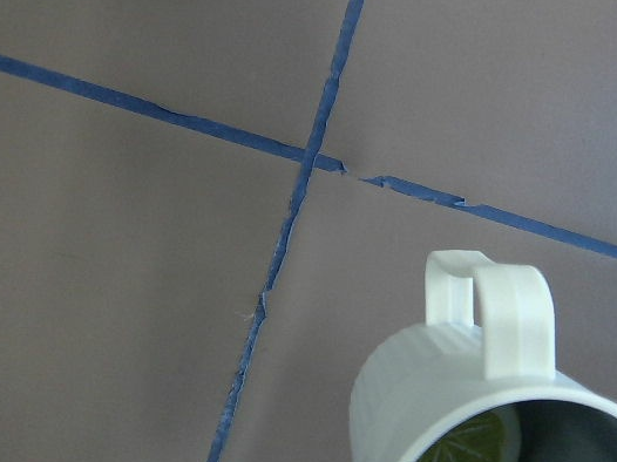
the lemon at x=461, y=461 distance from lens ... 20 centimeters
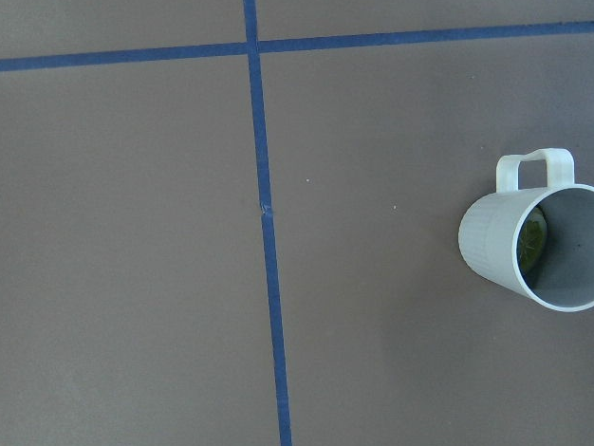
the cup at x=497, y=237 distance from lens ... 31 centimeters
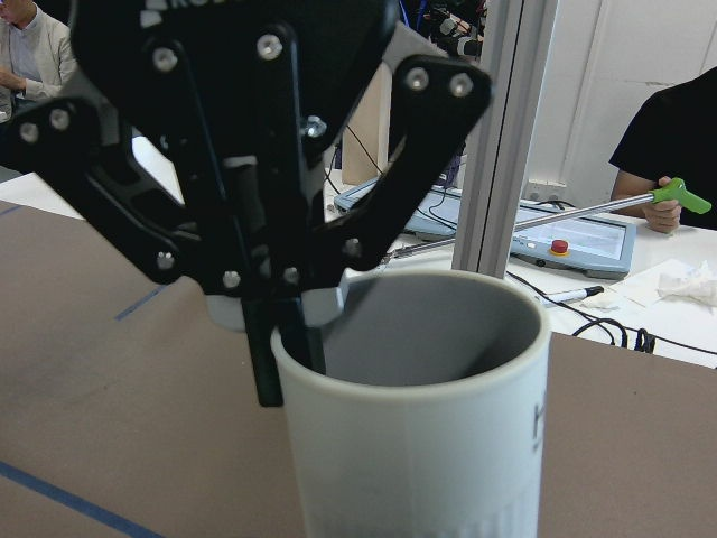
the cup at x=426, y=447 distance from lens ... 14 centimeters
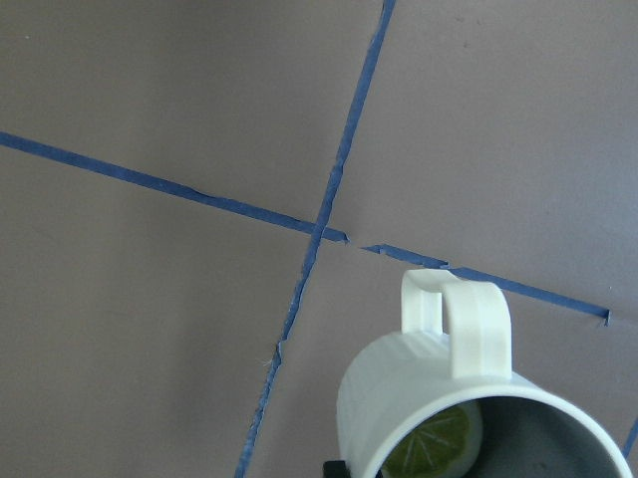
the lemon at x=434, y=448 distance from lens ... 20 centimeters
